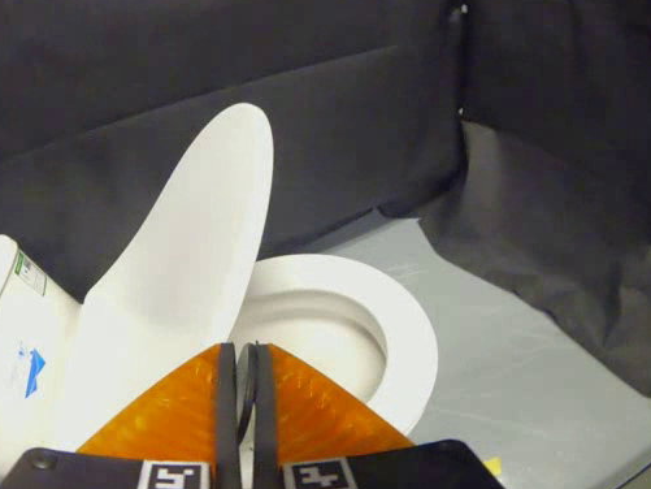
Q: Check whether the distance from the camera to the spot at pixel (321, 83) is below 100cm.
A: yes
Q: Check whether the distance from the camera to the spot at pixel (372, 195) is below 220cm.
A: yes
Q: Check whether the distance from the camera to the spot at pixel (422, 161) is below 200cm.
A: yes
Q: Check whether the distance from the camera to the spot at pixel (98, 51) is below 100cm.
A: yes
